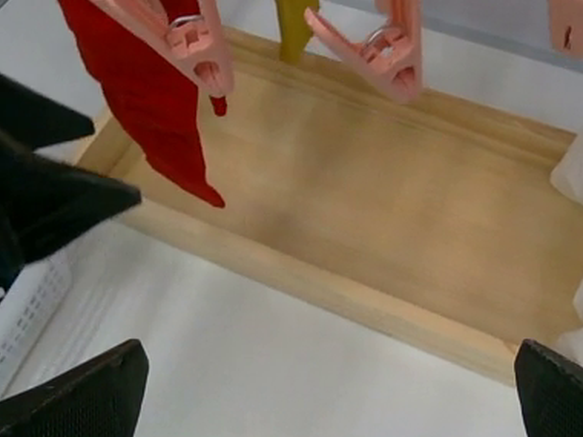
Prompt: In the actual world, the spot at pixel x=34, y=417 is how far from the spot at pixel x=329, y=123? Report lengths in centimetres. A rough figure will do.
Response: 57 cm.

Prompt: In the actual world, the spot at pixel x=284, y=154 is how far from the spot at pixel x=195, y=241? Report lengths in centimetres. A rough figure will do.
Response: 14 cm.

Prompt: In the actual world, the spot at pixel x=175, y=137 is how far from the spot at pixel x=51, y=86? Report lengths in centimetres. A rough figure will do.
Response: 43 cm.

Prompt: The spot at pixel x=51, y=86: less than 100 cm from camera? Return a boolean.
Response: True

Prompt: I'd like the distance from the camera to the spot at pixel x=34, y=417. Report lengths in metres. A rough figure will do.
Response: 0.10 m.

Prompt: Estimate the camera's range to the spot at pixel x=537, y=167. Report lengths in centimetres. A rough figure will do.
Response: 58 cm.

